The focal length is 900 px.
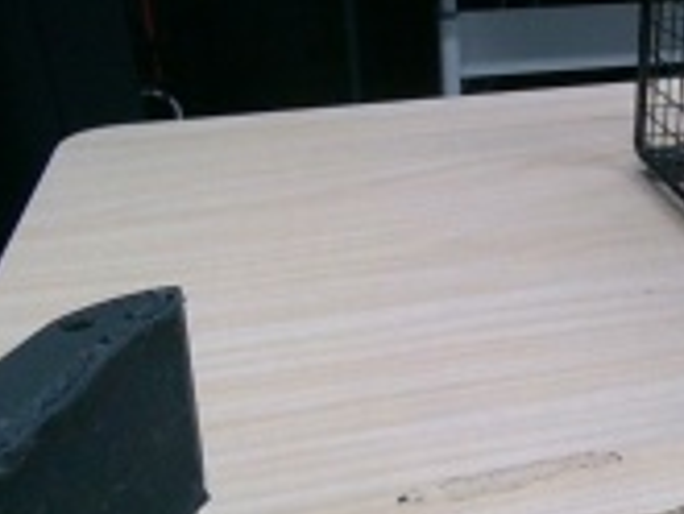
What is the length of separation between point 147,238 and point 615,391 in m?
0.205

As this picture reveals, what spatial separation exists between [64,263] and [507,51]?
190.3 centimetres

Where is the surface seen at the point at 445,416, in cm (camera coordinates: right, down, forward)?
(2.9, 4.4, 25.0)

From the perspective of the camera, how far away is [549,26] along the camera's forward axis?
2117 millimetres

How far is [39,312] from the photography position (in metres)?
0.330

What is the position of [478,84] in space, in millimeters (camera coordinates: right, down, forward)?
(332, -417, 2164)

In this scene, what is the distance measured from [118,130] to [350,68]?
5.206ft

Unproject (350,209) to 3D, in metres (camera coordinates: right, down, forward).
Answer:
(0.005, -0.020, 0.386)

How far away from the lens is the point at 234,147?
468 mm

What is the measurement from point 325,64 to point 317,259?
1.750 metres

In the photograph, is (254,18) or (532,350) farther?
(254,18)

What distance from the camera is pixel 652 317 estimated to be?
282mm

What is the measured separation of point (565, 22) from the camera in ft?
6.942

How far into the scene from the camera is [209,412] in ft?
0.873

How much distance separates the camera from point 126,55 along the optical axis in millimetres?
1547

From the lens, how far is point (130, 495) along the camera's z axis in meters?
0.082

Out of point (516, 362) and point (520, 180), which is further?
point (520, 180)

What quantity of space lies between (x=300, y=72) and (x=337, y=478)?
188.3 cm

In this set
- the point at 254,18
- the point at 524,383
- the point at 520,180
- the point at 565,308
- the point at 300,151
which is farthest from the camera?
the point at 254,18

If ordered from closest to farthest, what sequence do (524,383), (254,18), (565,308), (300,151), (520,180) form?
(524,383) → (565,308) → (520,180) → (300,151) → (254,18)

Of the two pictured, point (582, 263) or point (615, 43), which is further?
point (615, 43)

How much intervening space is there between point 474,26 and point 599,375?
1.971m

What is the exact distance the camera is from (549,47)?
83.86 inches
